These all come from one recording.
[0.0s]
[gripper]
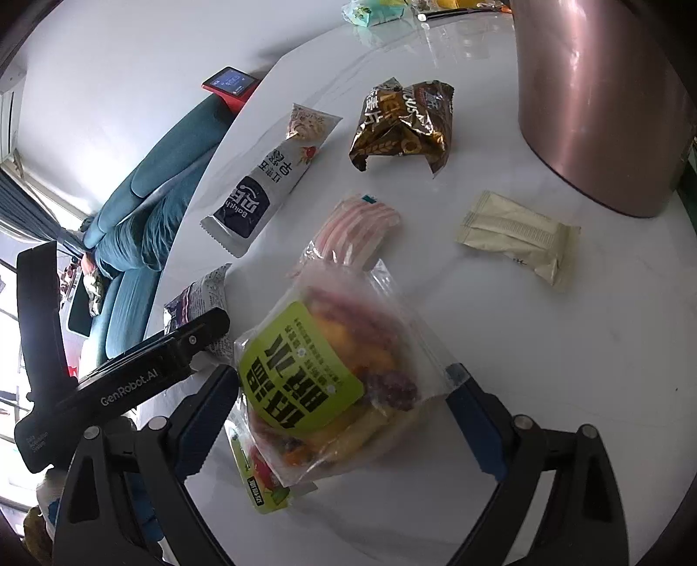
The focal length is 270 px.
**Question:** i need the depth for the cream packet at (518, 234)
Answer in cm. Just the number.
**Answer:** 10.6

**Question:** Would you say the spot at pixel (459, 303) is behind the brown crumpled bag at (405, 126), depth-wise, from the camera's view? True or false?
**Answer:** False.

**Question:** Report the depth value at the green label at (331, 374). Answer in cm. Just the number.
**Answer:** 7.5

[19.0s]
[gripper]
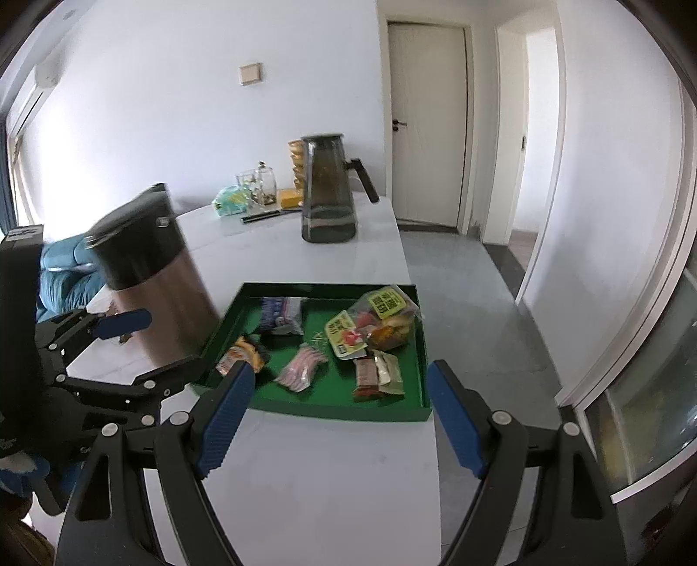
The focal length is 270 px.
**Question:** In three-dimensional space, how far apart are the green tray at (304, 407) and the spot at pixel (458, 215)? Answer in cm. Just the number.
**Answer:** 251.2

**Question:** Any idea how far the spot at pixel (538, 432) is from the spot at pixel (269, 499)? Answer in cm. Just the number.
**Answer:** 26.7

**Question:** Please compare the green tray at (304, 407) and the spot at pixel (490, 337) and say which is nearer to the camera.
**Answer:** green tray at (304, 407)

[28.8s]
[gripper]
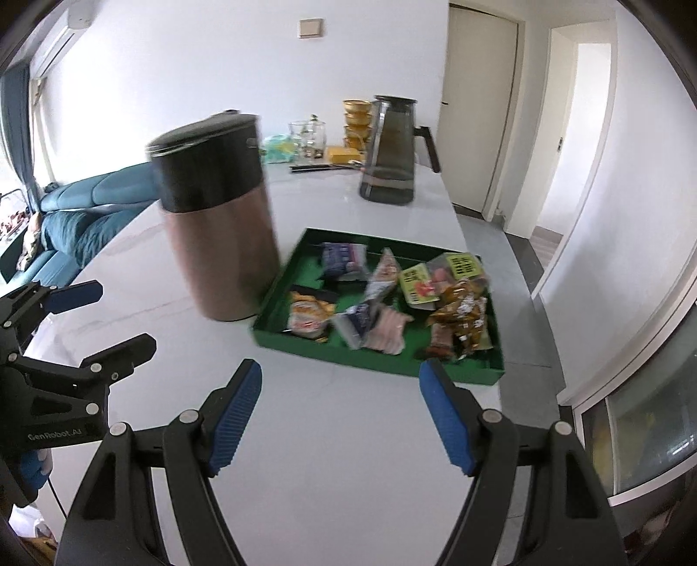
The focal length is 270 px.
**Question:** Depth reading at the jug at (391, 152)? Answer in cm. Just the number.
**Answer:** 51.6

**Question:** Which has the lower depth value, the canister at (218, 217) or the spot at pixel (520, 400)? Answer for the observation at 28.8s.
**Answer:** canister at (218, 217)

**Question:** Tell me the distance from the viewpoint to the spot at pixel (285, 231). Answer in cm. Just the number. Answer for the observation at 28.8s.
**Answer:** 49.5

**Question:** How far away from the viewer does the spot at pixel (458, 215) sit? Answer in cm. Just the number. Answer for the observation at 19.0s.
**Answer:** 232.9

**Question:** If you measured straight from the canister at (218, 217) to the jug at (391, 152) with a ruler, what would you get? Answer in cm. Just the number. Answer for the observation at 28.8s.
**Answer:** 42.4

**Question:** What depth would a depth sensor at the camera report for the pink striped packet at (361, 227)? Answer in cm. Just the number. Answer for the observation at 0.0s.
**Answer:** 14.7

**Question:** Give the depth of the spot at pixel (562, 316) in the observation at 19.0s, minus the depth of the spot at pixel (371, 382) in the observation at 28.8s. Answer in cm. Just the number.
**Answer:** 72.5

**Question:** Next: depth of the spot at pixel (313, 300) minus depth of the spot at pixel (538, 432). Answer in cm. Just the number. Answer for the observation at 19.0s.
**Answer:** 38.8

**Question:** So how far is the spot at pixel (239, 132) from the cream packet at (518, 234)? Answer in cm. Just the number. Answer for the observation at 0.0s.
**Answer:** 40.3

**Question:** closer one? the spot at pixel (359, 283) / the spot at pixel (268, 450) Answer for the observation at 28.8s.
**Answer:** spot at pixel (268, 450)

